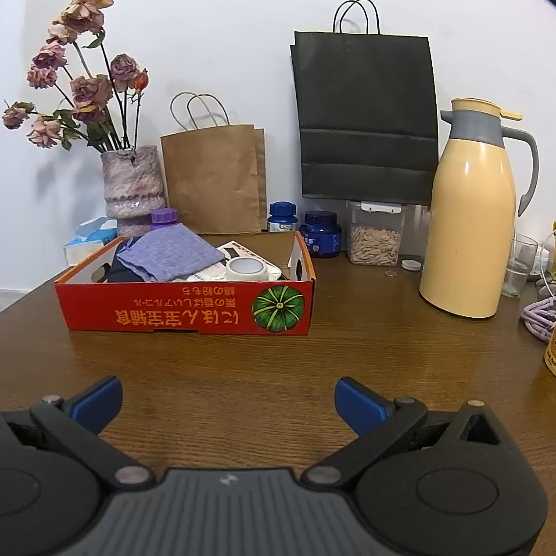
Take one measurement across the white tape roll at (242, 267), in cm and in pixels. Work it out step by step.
True size ~ 5.6 cm
Opposite edges: (226, 269), (267, 269)
Size in the image = 267 - 226 = 41 px
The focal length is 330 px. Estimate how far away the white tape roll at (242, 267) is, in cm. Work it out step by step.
Distance = focal length * true size / size in the image = 330 * 5.6 / 41 = 45.1 cm
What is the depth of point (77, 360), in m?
0.352
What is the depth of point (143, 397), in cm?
29.3
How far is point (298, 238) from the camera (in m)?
0.510
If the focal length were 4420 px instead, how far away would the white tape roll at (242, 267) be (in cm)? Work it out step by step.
Distance = focal length * true size / size in the image = 4420 * 5.6 / 41 = 603.7 cm
